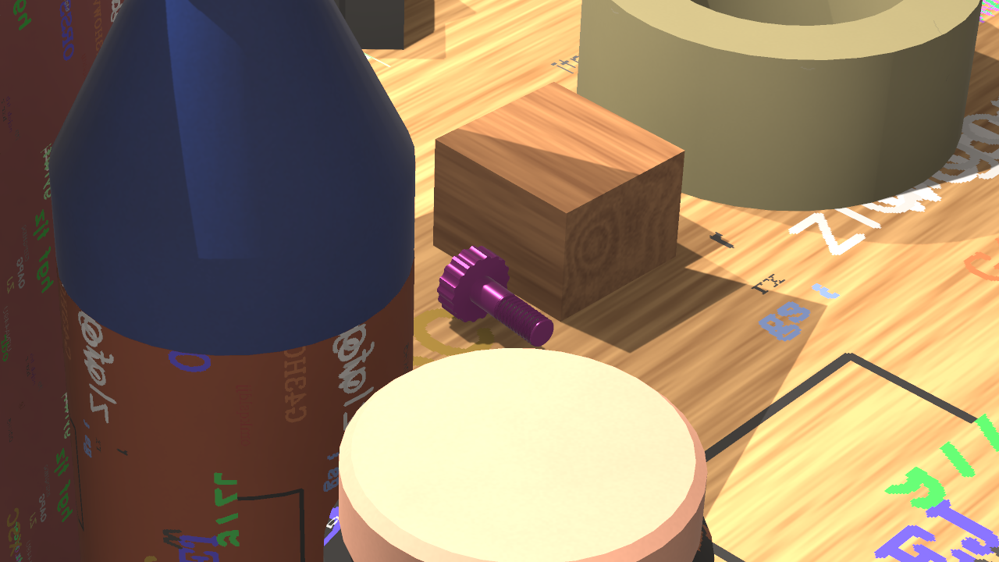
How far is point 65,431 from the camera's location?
1.694ft

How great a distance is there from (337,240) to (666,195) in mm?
246

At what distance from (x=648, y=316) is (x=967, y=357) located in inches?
3.24

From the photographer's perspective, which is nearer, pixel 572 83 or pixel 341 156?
pixel 341 156

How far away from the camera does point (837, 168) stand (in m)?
0.691

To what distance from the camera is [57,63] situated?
47.5cm

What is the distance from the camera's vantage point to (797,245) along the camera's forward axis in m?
0.683

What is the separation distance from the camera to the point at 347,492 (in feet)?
1.301

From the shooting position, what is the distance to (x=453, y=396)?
415mm

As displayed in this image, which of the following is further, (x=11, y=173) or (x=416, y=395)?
(x=11, y=173)

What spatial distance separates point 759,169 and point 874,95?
3.7 centimetres

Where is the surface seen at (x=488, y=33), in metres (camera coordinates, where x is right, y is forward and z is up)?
(-0.003, 0.774, 0.076)

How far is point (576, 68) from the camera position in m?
0.758

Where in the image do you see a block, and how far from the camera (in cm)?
(559, 197), 63.7 cm

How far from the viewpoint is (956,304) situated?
66.2 cm

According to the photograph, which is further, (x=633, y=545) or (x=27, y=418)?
(x=27, y=418)

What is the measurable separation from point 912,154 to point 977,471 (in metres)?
0.125

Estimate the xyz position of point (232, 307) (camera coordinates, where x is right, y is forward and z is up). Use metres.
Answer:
(-0.045, 0.426, -0.005)
